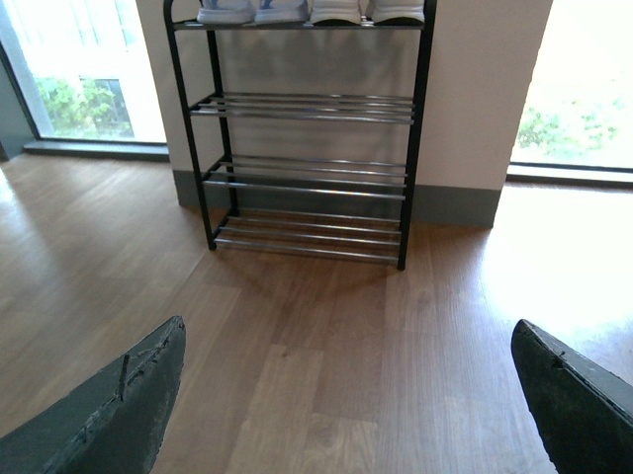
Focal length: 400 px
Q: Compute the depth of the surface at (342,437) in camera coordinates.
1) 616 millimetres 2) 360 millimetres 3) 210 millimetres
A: 1
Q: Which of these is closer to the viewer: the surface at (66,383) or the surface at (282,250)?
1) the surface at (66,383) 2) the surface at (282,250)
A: 1
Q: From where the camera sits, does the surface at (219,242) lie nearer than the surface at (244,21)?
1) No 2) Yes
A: 1
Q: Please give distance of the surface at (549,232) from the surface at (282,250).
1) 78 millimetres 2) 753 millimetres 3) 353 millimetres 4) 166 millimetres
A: 2
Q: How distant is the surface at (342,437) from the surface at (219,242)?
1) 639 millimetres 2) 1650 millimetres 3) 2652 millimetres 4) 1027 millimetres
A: 1
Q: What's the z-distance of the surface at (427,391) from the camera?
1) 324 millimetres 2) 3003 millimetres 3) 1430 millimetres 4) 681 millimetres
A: 4
